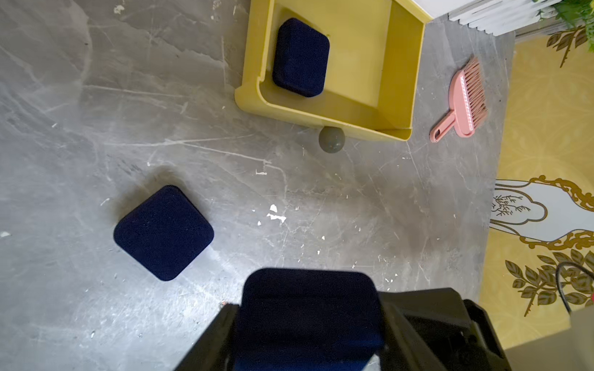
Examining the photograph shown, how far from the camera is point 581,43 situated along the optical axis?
51.7 centimetres

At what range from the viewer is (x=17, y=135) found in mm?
165

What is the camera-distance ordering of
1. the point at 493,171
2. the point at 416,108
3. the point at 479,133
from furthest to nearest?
1. the point at 493,171
2. the point at 479,133
3. the point at 416,108

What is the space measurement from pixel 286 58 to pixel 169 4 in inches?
4.00

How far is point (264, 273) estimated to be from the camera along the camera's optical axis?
0.089 metres

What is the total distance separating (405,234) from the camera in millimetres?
405

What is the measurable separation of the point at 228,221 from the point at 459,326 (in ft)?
0.643

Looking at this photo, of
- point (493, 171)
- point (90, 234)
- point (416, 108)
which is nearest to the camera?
point (90, 234)

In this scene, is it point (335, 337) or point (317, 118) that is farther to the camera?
point (317, 118)

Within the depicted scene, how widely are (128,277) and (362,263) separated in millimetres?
280

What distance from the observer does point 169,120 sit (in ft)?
0.685

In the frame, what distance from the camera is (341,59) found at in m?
0.291

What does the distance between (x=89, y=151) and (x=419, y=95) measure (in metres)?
0.420

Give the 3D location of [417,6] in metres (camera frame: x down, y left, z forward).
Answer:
(-0.176, -0.127, 0.248)

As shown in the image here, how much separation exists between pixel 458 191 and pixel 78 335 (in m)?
0.586

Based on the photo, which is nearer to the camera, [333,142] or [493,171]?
[333,142]

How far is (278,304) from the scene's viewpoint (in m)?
0.082

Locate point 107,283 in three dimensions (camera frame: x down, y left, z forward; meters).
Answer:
(0.072, 0.149, 0.199)

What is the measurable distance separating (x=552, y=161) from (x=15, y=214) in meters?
0.875

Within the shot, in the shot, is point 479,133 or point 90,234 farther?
point 479,133

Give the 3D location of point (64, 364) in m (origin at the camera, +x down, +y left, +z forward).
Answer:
(0.125, 0.173, 0.191)

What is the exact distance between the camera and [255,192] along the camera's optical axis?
257mm

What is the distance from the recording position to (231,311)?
92 mm
